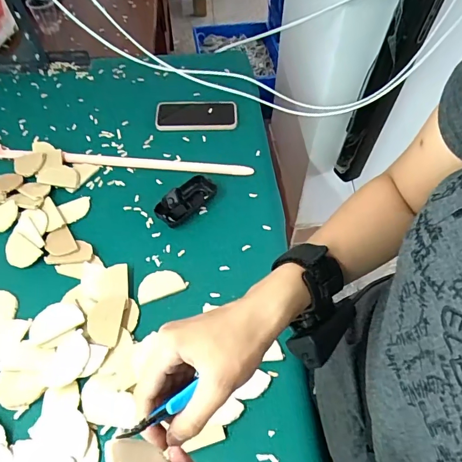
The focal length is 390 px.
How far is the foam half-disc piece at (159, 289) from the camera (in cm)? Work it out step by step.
Edge pixels: (137, 300), (186, 283)
Physical size parallel to the image plane ~ 7.8 cm
Size in pixels = sqrt((186 - 137)**2 + (300 - 283)**2) = 52 px
Depth = focal length * physical size / size in pixels = 390 * 7.8 / 52 = 58.5 cm
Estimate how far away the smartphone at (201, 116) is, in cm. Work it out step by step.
Edge pixels: (155, 116), (237, 116)
Physical size parallel to the image plane ~ 17.0 cm
Size in pixels = 237 - 155 = 82 px
Depth = focal length * physical size / size in pixels = 390 * 17.0 / 82 = 80.9 cm
